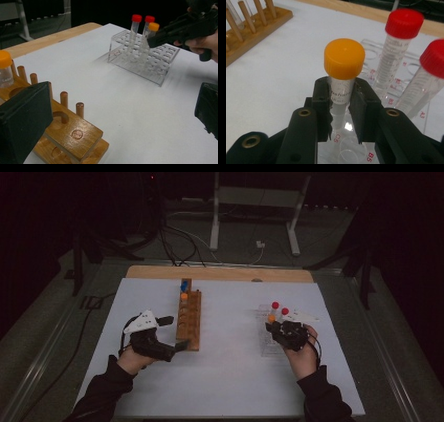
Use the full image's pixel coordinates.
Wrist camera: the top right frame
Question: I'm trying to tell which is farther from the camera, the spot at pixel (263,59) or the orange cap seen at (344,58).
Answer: the spot at pixel (263,59)

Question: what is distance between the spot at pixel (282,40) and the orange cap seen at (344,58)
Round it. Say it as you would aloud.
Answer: twenty-six centimetres

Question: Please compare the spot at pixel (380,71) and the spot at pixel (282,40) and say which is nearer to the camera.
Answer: the spot at pixel (380,71)

